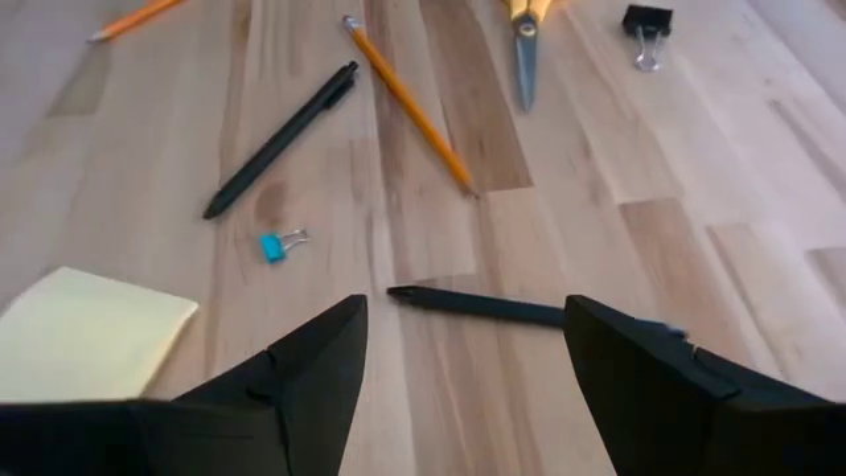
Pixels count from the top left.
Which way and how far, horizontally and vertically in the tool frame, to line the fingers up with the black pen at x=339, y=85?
left 7.3 centimeters, up 5.2 centimeters
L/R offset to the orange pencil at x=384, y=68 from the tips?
left 4.4 centimeters
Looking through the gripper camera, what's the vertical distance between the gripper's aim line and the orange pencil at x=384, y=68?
up 6.3 centimeters
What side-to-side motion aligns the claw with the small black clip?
right 15.2 centimeters
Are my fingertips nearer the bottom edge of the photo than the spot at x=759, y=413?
no
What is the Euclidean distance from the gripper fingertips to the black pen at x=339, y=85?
approx. 22.8 centimeters
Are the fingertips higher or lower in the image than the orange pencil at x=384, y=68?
lower
